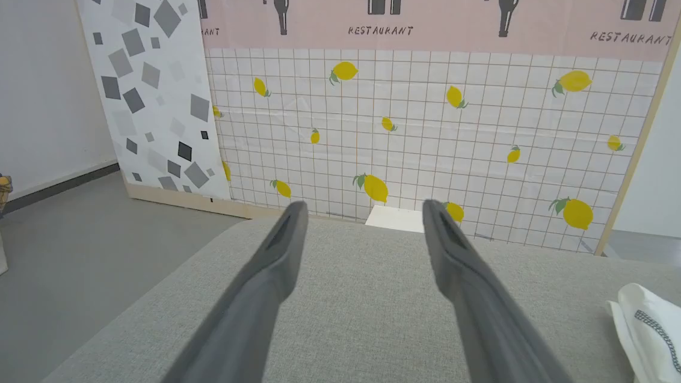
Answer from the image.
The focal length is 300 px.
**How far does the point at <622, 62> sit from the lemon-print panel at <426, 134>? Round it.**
49 cm.

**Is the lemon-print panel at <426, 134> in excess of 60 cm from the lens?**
Yes.

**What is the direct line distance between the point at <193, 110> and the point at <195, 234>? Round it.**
46 cm.

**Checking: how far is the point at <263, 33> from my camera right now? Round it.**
89 cm.

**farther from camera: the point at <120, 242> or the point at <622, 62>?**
The point at <120, 242>.

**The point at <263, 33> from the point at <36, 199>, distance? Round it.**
145 cm.

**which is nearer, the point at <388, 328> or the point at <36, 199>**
The point at <388, 328>.

